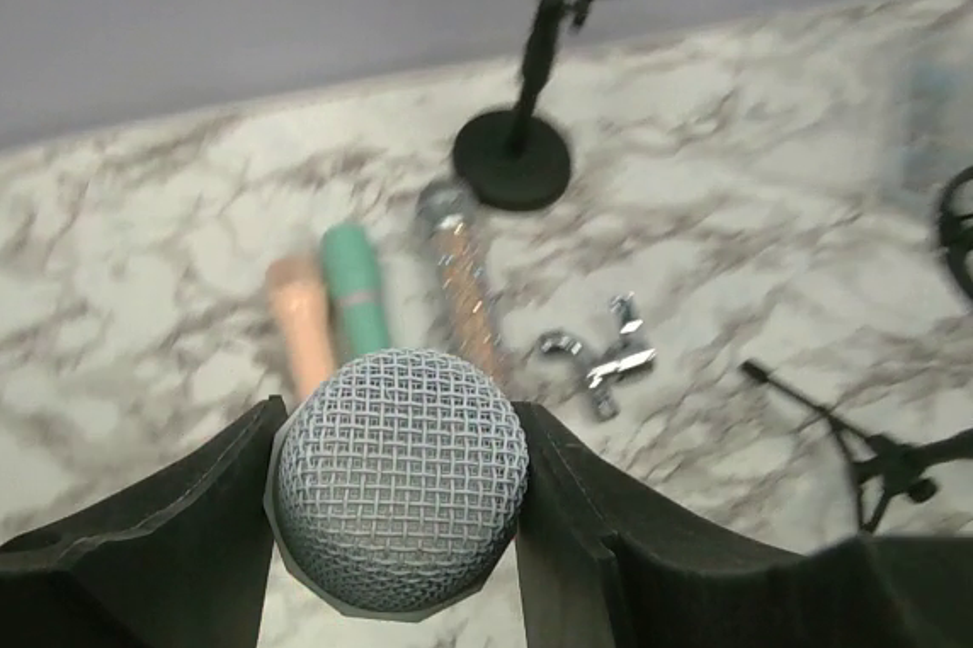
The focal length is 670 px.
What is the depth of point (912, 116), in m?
0.637
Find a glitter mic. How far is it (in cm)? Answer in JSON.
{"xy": [463, 274], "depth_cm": 52.4}
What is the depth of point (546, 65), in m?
0.485
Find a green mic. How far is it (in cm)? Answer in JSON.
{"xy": [354, 284], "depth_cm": 51.3}
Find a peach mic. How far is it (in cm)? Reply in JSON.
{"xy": [298, 327], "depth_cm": 50.1}
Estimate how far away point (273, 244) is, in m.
0.570
